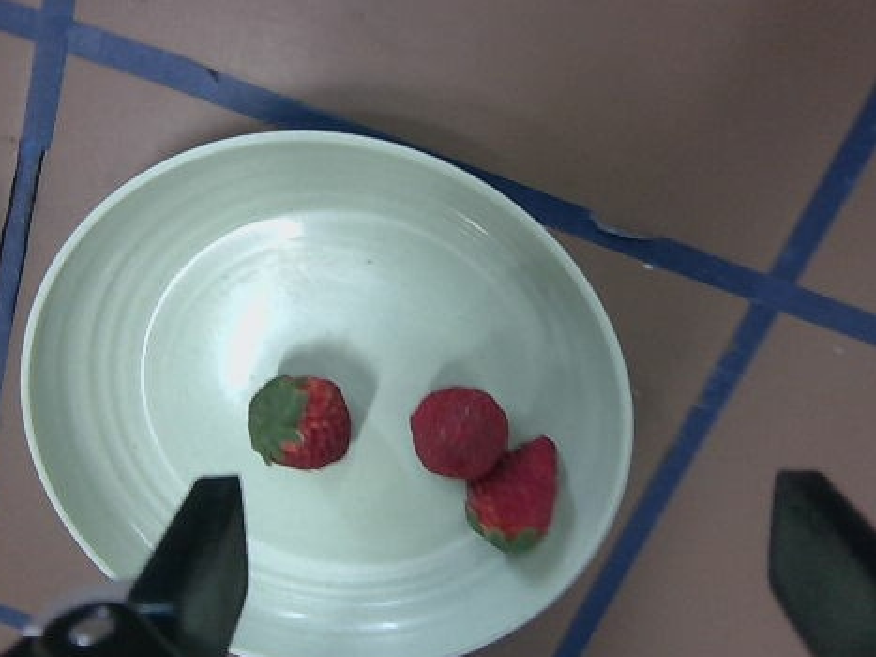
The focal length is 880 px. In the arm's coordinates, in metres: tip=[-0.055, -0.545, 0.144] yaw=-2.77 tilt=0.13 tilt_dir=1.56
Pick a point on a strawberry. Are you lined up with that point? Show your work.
Strawberry: at (301, 428)
Where the gripper would land: (506, 281)
Error right in the picture ≈ -0.062 m
Error up in the picture ≈ -0.041 m
Picture right, in the arm's axes = (cos(yaw), sin(yaw)) = (cos(-2.77), sin(-2.77)) = (-0.932, -0.363)
Picture up, in the arm's axes = (-sin(yaw), cos(yaw)) = (0.363, -0.932)
Move = error right × picture right + error up × picture up = -0.062 × (-0.932, -0.363) + (-0.041) × (0.363, -0.932) = (0.043, 0.061) m
Goal = tip + move = (-0.055, -0.545) + (0.043, 0.061) = (-0.012, -0.484) m
Length of the move = √(0.043² + 0.061²) = 0.075 m
Lined up (within 0.02 m)? 0.075 ≥ 0.02, so no
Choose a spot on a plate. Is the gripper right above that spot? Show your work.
Plate: at (349, 259)
Where the gripper would land: (506, 281)
Error right in the picture ≈ -0.049 m
Error up in the picture ≈ 0.006 m
Picture right, in the arm's axes = (cos(yaw), sin(yaw)) = (cos(-2.77), sin(-2.77)) = (-0.932, -0.363)
Picture up, in the arm's axes = (-sin(yaw), cos(yaw)) = (0.363, -0.932)
Move = error right × picture right + error up × picture up = -0.049 × (-0.932, -0.363) + 0.006 × (0.363, -0.932) = (0.048, 0.012) m
Goal = tip + move = (-0.055, -0.545) + (0.048, 0.012) = (-0.007, -0.533) m
Length of the move = √(0.048² + 0.012²) = 0.049 m
Lined up (within 0.02 m)? 0.049 ≥ 0.02, so no
